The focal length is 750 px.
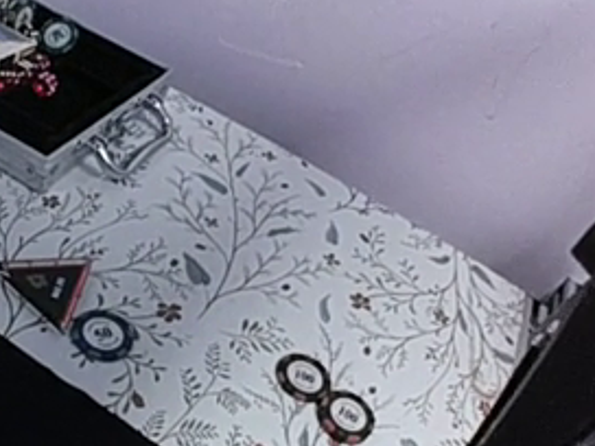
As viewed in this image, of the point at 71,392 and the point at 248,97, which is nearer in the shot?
the point at 71,392

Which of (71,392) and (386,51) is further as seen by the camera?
(386,51)

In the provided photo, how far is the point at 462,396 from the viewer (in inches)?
21.62

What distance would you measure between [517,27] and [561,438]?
582mm

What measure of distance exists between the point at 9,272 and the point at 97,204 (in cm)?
10.7

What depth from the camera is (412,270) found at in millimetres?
646

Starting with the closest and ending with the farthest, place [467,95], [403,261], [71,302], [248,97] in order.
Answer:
1. [71,302]
2. [403,261]
3. [467,95]
4. [248,97]

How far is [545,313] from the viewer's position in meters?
0.681

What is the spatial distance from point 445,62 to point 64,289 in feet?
1.359

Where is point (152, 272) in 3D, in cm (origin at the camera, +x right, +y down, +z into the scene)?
(-10.2, 3.5, 51.6)

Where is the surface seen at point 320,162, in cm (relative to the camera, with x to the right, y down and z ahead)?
(2.4, -6.3, 78.3)

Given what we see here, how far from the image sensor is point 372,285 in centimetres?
60.8

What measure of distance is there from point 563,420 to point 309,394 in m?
0.369

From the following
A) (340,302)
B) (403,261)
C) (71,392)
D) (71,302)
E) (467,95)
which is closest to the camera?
(71,392)

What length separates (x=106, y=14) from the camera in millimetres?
779

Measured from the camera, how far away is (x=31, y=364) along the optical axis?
418mm

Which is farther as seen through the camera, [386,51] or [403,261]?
[386,51]

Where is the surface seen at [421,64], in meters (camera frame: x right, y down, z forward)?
(0.120, -0.150, 0.697)

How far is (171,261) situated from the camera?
53.4 cm

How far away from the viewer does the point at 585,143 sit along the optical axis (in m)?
0.677

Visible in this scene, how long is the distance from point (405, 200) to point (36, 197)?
390 mm

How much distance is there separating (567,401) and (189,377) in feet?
1.162

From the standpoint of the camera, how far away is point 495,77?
0.680m
